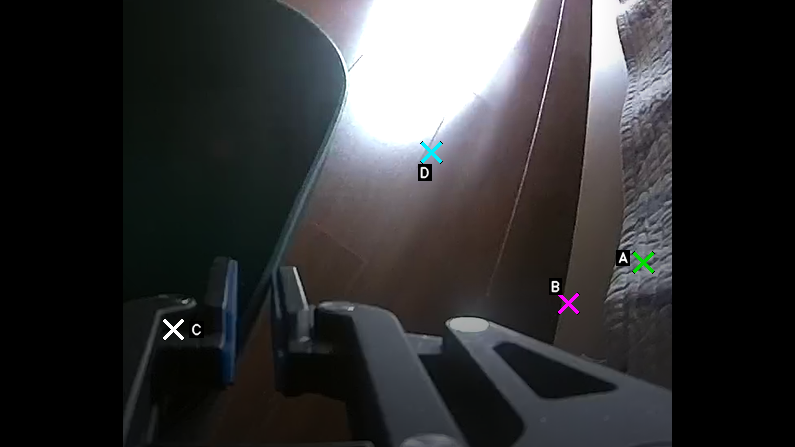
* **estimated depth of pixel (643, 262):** 36.5 cm
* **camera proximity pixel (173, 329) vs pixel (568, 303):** pixel (173, 329)
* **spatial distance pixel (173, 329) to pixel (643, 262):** 33.3 cm
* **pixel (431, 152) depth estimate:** 75.1 cm
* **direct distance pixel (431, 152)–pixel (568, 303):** 34.0 cm
